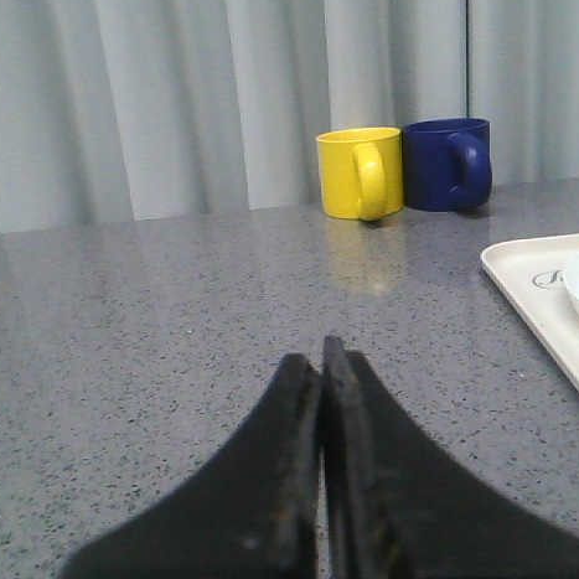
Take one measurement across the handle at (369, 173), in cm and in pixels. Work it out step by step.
True size ≈ 7.4 cm
Opposite edges: (367, 142), (373, 219)
Size in pixels = √((373 - 367)² + (219 - 142)²) = 77 px
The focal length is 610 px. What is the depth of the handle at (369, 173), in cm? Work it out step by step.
Distance = focal length × true size / size in pixels = 610 × 7.4 / 77 = 58.6 cm
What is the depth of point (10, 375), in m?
0.372
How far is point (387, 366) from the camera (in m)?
0.332
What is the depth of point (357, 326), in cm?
38.4
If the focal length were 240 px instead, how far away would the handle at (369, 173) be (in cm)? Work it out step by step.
Distance = focal length × true size / size in pixels = 240 × 7.4 / 77 = 23.1 cm
